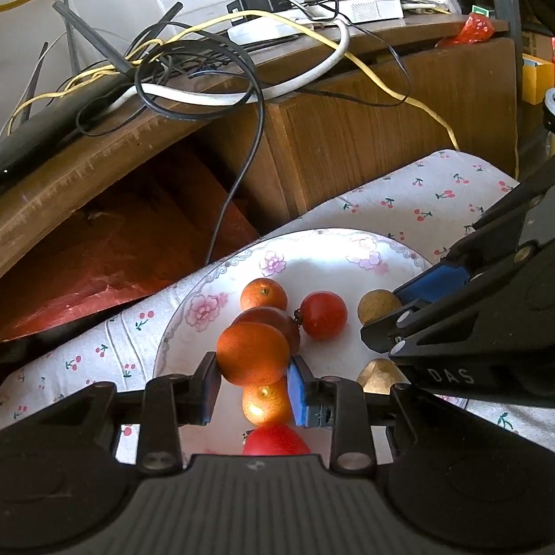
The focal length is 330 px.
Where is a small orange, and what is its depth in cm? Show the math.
Position in the image: (261, 291)
Edge pixels: (241, 293), (286, 294)
Size in the image = √((286 - 241)² + (294 - 293)²) = 45 px
Real size ≈ 2.8 cm
Depth = focal length × real size / size in the image = 330 × 2.8 / 45 = 20.5 cm
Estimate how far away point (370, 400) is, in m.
0.093
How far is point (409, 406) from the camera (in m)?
0.080
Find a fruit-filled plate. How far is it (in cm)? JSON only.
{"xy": [348, 263], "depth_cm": 22.0}
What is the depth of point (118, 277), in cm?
25.9
